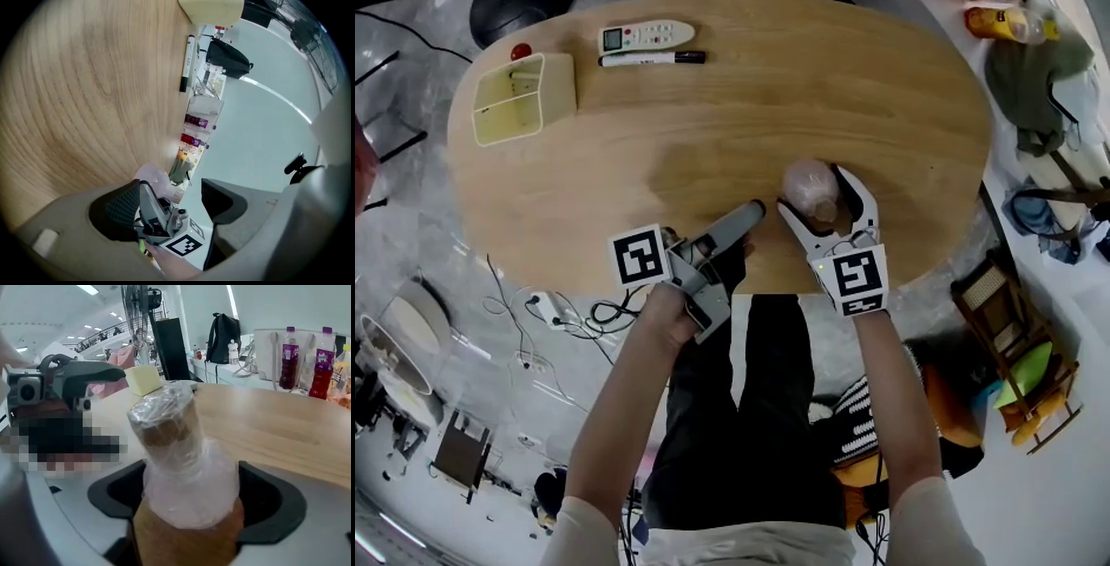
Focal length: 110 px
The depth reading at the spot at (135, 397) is 420 millimeters.
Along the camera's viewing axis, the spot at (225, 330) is 666 millimeters out.
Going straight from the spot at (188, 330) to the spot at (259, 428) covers 2765 millimeters.
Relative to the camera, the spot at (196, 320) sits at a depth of 1360 millimeters.
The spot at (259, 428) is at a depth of 138 millimeters.
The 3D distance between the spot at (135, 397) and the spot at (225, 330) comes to 920 millimeters.
